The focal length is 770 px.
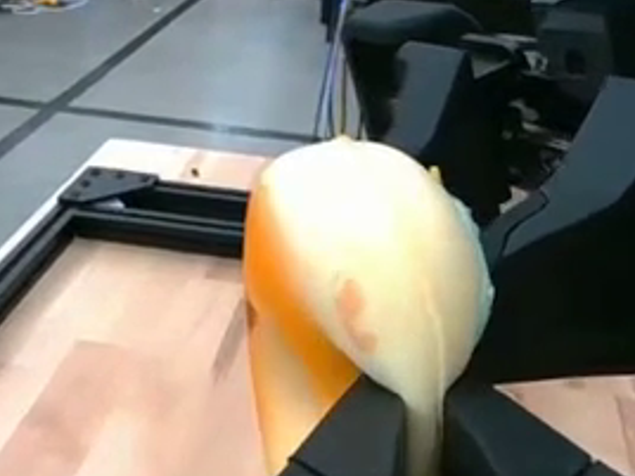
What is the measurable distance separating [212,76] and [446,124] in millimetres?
3568

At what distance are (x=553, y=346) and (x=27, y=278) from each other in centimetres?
46.0

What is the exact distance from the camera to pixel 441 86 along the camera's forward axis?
181mm

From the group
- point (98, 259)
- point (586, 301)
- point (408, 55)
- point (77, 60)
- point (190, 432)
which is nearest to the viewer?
point (586, 301)

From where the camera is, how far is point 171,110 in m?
3.238

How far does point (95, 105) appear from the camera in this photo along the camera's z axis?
322.7 cm

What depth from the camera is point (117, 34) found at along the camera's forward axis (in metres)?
4.030

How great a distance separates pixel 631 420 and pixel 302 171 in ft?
1.334

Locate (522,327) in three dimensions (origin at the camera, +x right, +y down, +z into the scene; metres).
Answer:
(0.037, 0.016, 0.138)

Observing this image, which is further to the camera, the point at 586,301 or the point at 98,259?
the point at 98,259

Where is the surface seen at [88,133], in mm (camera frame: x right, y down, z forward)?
(-876, -398, 2991)

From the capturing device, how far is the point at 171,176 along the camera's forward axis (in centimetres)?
67.6

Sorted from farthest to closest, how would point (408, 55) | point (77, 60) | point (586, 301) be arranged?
point (77, 60) → point (408, 55) → point (586, 301)

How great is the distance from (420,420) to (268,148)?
9.562ft

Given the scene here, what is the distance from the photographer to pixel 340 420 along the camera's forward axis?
0.278 feet

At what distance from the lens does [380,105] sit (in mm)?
233

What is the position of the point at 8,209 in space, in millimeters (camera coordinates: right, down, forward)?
(-970, -88, 2446)

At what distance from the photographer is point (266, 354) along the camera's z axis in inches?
4.37

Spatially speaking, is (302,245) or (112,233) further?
(112,233)

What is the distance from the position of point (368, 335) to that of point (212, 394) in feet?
1.219

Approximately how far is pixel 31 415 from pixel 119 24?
4.048m

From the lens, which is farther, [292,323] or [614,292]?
[614,292]

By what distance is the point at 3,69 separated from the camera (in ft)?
11.447
